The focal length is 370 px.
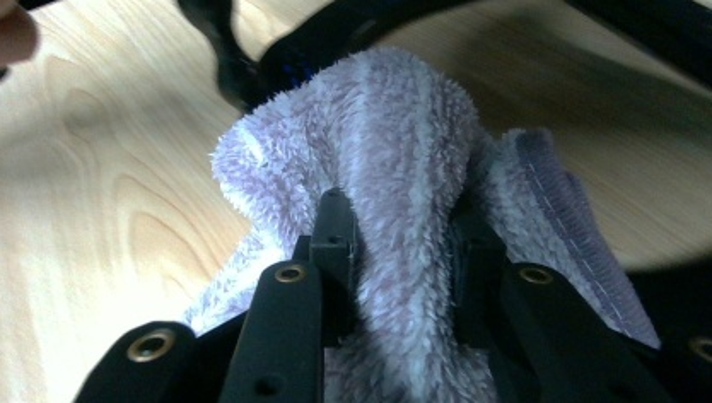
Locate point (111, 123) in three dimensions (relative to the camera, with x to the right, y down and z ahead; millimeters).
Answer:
(-134, -43, 202)

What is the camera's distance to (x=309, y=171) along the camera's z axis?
4.07 inches

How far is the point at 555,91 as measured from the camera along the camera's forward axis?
0.178 meters

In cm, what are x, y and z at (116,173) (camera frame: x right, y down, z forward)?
(-11.6, -1.4, 17.8)

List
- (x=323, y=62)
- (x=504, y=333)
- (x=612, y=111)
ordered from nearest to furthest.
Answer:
(x=504, y=333), (x=612, y=111), (x=323, y=62)

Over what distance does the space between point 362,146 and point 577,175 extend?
0.102 metres

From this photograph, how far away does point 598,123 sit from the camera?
0.535 feet

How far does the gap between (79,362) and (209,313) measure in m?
0.062

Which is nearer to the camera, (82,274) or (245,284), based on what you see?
(245,284)

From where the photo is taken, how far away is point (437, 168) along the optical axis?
9.3 cm

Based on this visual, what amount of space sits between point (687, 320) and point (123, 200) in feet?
0.672

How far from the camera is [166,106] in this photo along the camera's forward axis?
206 millimetres

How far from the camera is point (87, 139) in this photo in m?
0.196

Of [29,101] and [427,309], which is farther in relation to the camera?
[29,101]

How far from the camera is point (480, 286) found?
7.6 centimetres

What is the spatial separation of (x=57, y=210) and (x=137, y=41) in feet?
0.472

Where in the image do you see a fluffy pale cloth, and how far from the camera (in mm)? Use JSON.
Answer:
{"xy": [395, 140], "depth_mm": 95}

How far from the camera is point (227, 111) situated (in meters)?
0.197
